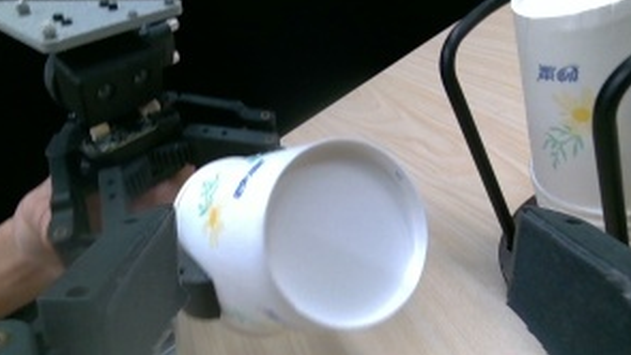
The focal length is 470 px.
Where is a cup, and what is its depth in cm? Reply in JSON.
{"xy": [302, 219], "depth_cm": 12.4}
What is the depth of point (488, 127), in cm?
34.8
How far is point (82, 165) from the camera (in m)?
0.211
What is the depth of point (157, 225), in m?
0.084
